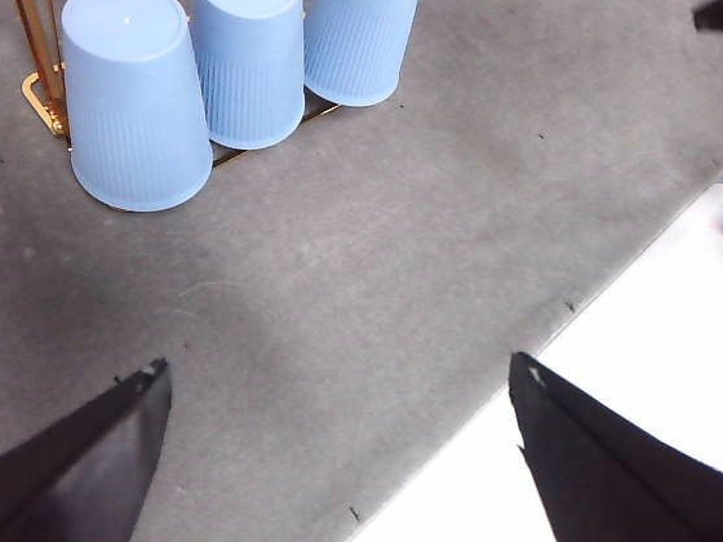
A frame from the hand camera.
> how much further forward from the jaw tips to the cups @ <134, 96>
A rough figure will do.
18 centimetres
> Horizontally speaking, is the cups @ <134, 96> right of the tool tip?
No
